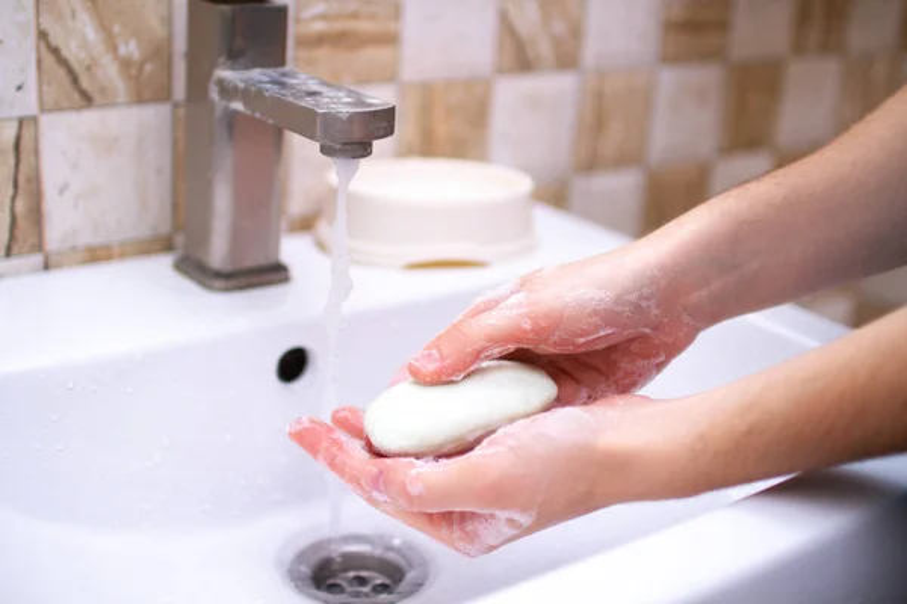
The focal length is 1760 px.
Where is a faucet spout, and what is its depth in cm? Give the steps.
Position in the image: (307, 107)
Opposite edges: (212, 79), (392, 133)
Apparent size = √((392 − 212)² + (133 − 79)²) = 188 px
Actual size ≈ 9.4 cm
Depth = focal length × actual size / apparent size = 1760 × 9.4 / 188 = 88.0 cm
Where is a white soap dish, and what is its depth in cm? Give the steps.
Position in the image: (434, 212)
Opposite edges: (322, 213), (531, 212)
Apparent size = √((531 − 322)² + (213 − 212)²) = 209 px
Actual size ≈ 12.4 cm
Depth = focal length × actual size / apparent size = 1760 × 12.4 / 209 = 104.4 cm
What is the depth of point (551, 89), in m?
1.19
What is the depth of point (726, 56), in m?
1.29
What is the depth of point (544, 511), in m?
0.76
